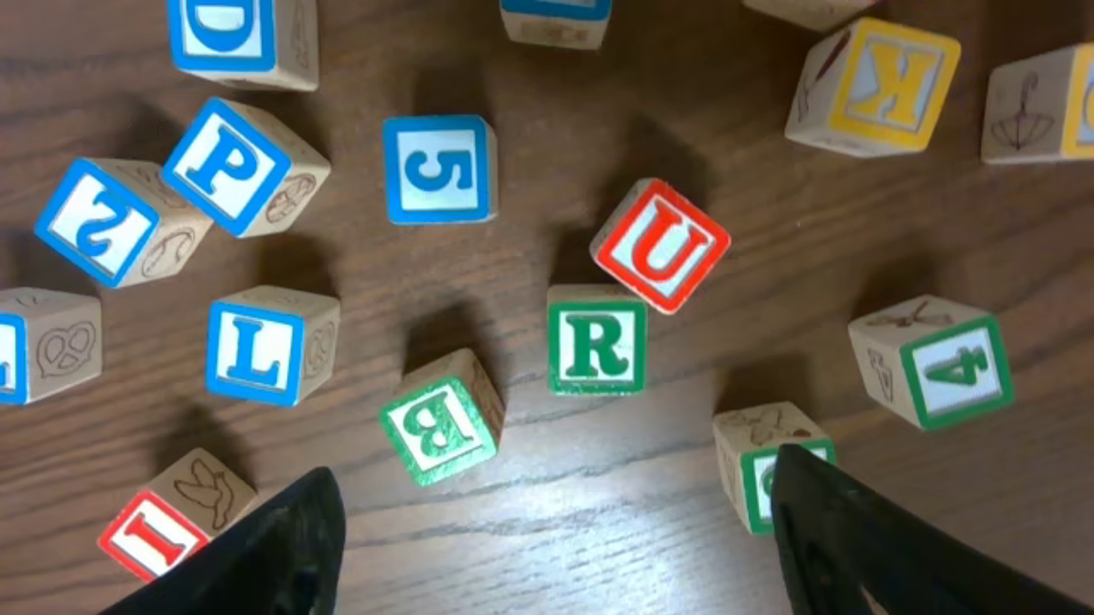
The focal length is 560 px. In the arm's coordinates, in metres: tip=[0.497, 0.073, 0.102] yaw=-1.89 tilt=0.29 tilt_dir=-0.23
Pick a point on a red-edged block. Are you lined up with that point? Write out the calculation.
Red-edged block: pixel (658, 245)
Where the gripper would land: (548, 383)
Offset right in the image ≈ 0.032 m
Offset up in the image ≈ 0.042 m
Image right, in the arm's axes = (cos(yaw), sin(yaw)) = (cos(-1.89), sin(-1.89)) = (-0.314, -0.949)
Image up, in the arm's axes = (-sin(yaw), cos(yaw)) = (0.949, -0.314)
Move = offset right × image right + offset up × image up = 0.032 × (-0.314, -0.949) + 0.042 × (0.949, -0.314) = (0.030, -0.044) m
Goal = tip + move = (0.497, 0.073) + (0.030, -0.044) = (0.527, 0.029) m
Distance to move = √(0.030² + (-0.044)²) = 0.053 m
Lined up (within 0.02 m)? 0.053 ≥ 0.02, so no
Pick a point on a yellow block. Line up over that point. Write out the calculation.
Yellow block: pixel (901, 58)
Where the gripper would land: (548, 383)
Offset right in the image ≈ 0.097 m
Offset up in the image ≈ 0.094 m
Image right, in the arm's axes = (cos(yaw), sin(yaw)) = (cos(-1.89), sin(-1.89)) = (-0.314, -0.949)
Image up, in the arm's axes = (-sin(yaw), cos(yaw)) = (0.949, -0.314)
Move = offset right × image right + offset up × image up = 0.097 × (-0.314, -0.949) + 0.094 × (0.949, -0.314) = (0.059, -0.122) m
Goal = tip + move = (0.497, 0.073) + (0.059, -0.122) = (0.556, -0.049) m
Distance to move = √(0.059² + (-0.122)²) = 0.136 m
Already lined up (within 0.02 m)? 0.136 ≥ 0.02, so no
